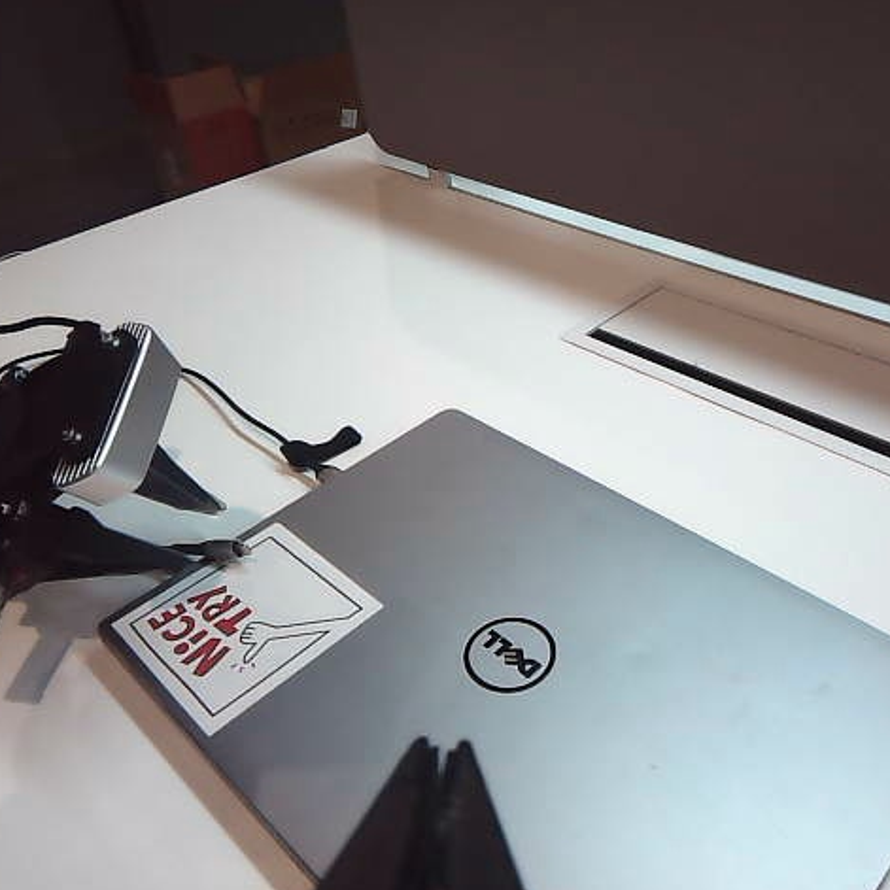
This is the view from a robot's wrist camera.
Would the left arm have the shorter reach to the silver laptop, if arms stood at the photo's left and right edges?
no
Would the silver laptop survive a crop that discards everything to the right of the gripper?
no
